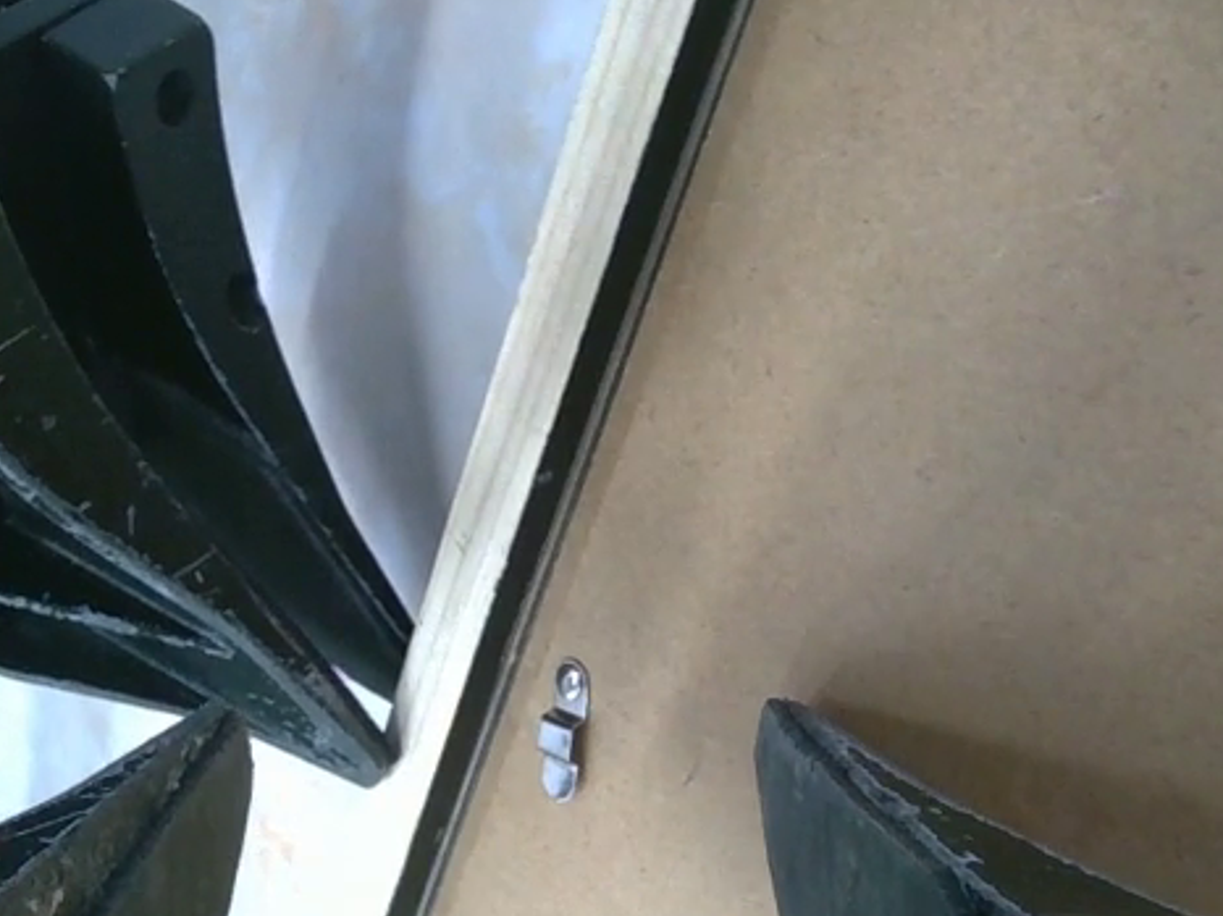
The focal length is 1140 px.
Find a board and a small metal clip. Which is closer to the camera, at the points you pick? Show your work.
Board: at (1116, 468), depth ≈ 12.2 cm
Small metal clip: at (576, 686), depth ≈ 18.2 cm
Depths: 12.2 < 18.2
Closer: board
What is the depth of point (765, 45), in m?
0.15
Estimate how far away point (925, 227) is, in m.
0.14
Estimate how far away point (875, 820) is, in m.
0.10
